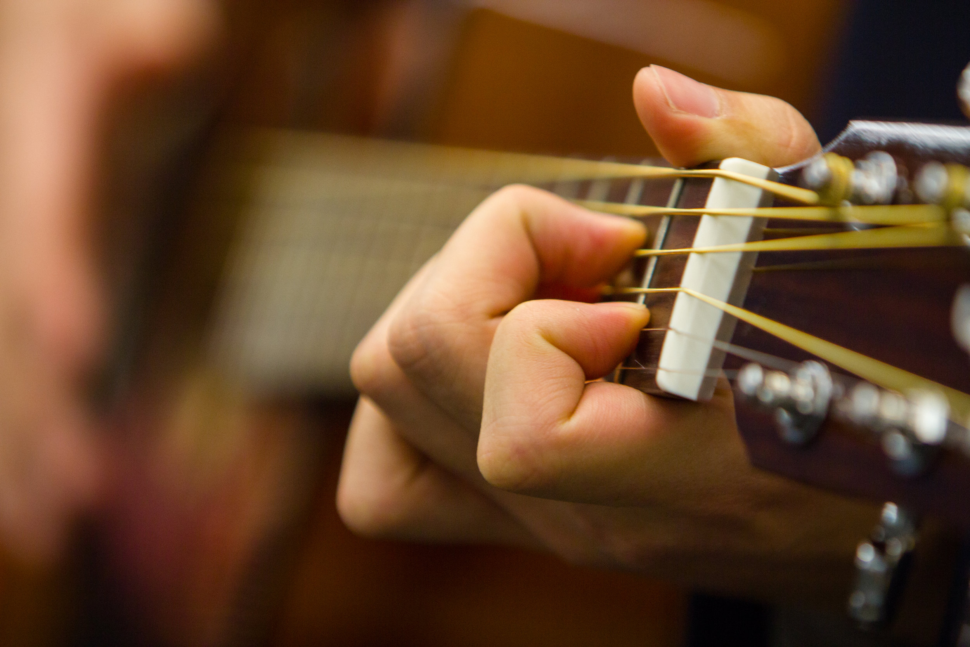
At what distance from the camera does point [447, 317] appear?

20.6 cm

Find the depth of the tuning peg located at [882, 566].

17.7 cm

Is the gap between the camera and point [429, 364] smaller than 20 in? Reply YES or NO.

YES

